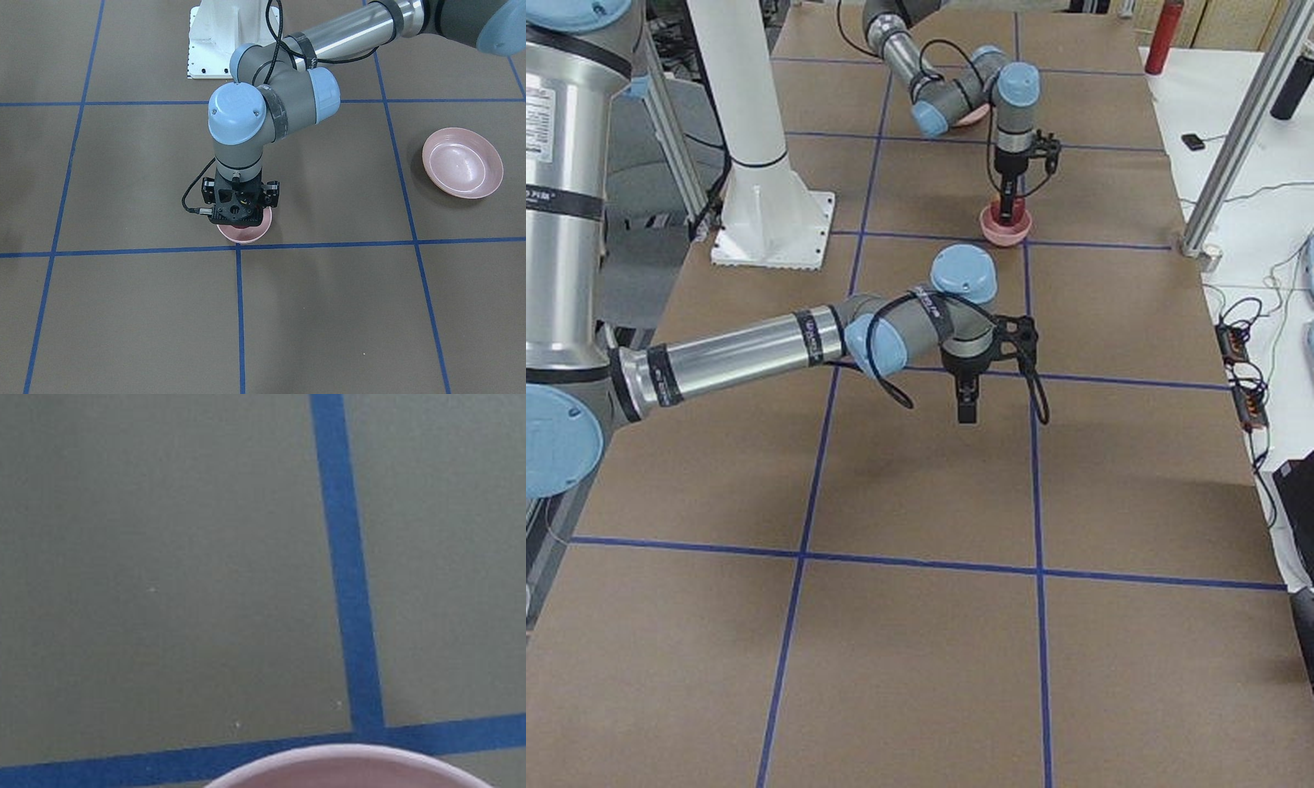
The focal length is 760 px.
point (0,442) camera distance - 243 millimetres
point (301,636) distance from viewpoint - 229 millimetres
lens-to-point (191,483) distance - 237 millimetres
